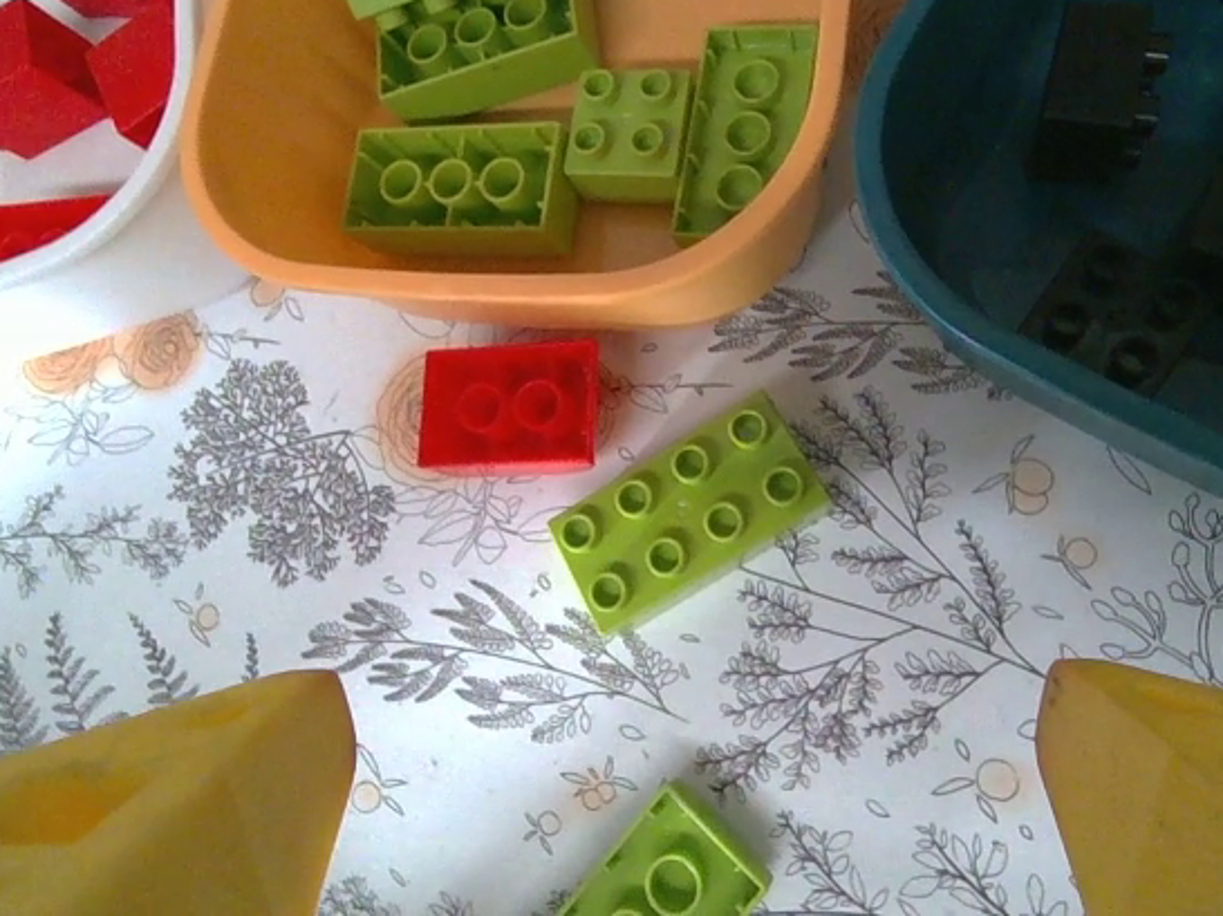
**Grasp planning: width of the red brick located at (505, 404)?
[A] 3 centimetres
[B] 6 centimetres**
[A]

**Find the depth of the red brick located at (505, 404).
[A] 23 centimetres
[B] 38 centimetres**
[A]

